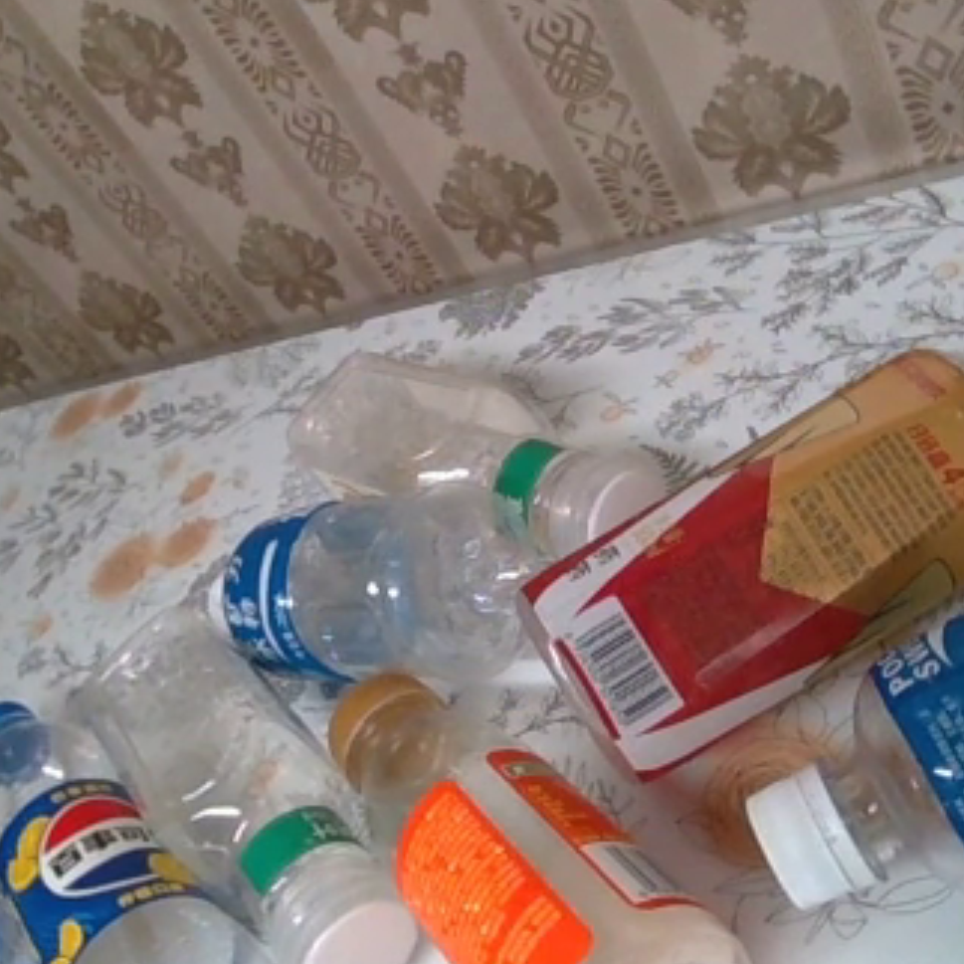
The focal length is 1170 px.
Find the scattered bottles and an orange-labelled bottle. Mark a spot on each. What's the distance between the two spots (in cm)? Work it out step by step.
Scattered bottles: pixel (464, 768), depth: about 32.8 cm
Orange-labelled bottle: pixel (535, 926), depth: about 27.5 cm
Difference in the image plane: about 3.0 cm
Depth difference = 32.8 - 27.5 = 5.3 cm
Straight-line distance = sqrt(difference in the image plane^2 + depth difference^2) = sqrt(3.0^2 + 5.3^2) = 6.1 cm
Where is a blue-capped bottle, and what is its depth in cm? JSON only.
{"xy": [91, 872], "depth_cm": 37.1}
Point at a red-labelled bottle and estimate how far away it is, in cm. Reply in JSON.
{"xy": [804, 541], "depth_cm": 31.0}
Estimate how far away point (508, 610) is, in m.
0.38
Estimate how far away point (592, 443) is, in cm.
47.0
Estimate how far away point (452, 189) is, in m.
0.59
